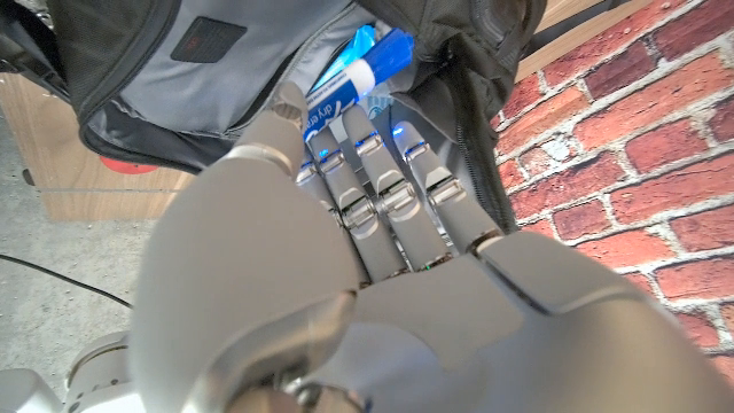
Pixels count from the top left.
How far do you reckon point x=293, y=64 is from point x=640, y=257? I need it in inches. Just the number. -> 25.4
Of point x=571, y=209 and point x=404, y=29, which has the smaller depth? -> point x=404, y=29
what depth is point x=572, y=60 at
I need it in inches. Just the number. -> 19.9
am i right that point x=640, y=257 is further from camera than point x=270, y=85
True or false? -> true
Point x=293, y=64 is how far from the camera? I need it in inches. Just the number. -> 11.1
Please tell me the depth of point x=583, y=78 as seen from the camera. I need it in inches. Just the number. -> 19.5
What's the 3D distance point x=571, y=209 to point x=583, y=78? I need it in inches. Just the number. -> 9.3
